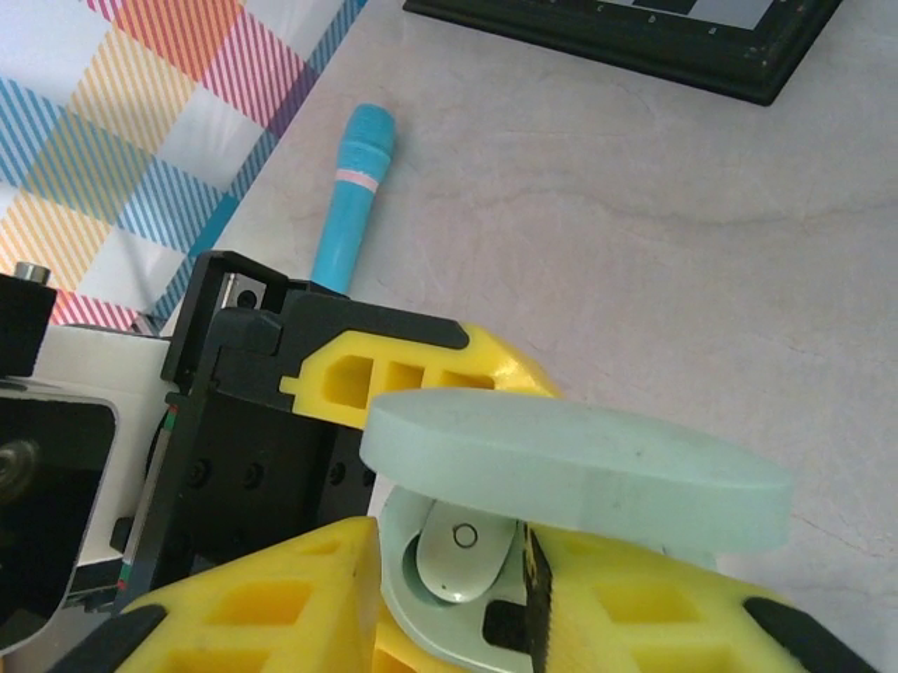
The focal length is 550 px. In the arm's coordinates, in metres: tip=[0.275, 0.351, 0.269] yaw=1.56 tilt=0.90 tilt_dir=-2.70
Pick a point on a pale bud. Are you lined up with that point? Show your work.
Pale bud: at (463, 548)
Going straight down, the gripper lands at: (460, 545)
Error right in the picture ≈ 0.000 m
Error up in the picture ≈ 0.000 m
Picture right, in the arm's axes = (cos(yaw), sin(yaw)) = (cos(1.56), sin(1.56)) = (0.011, 1.000)
Picture up, in the arm's axes = (-sin(yaw), cos(yaw)) = (-1.000, 0.011)
Move = error right × picture right + error up × picture up = 0.000 × (0.011, 1.000) + 0.000 × (-1.000, 0.011) = (0.000, 0.000) m
Goal = tip + move = (0.275, 0.351) + (0.000, 0.000) = (0.275, 0.351) m
Length of the move = √(0.000² + 0.000²) = 0.000 m
Lined up (within 0.02 m)? 0.000 < 0.02, so yes
